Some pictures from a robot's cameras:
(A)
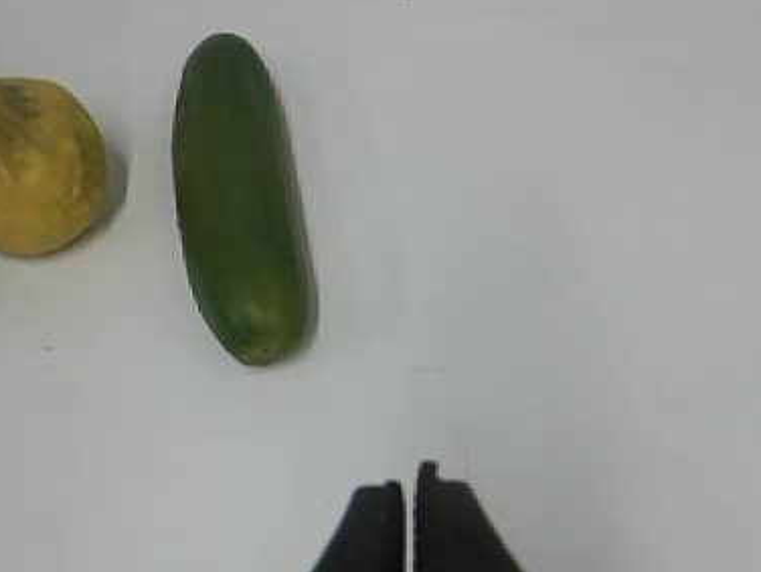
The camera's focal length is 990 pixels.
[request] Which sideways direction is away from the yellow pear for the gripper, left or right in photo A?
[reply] right
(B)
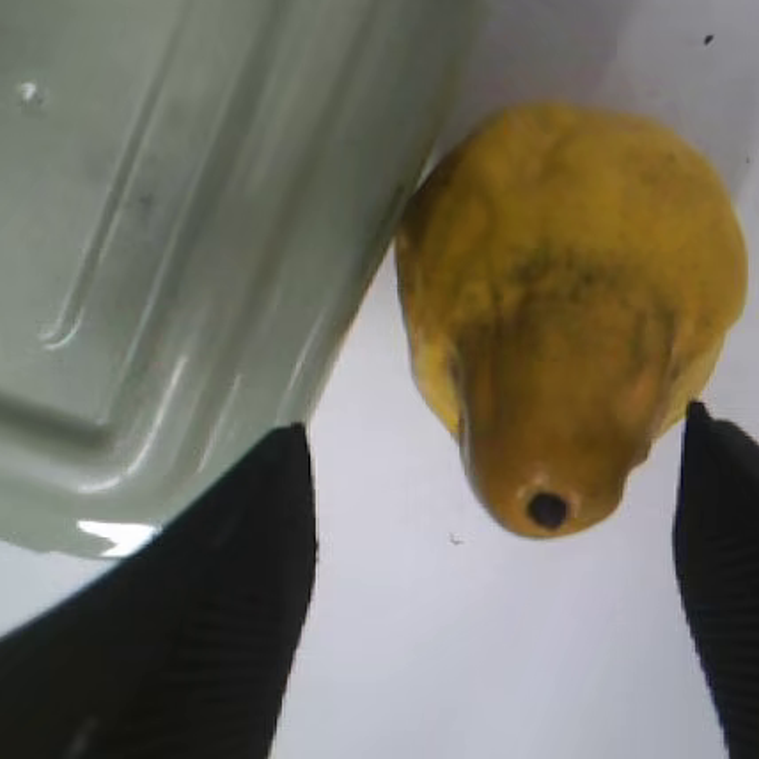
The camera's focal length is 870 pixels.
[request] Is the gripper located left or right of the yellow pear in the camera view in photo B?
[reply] left
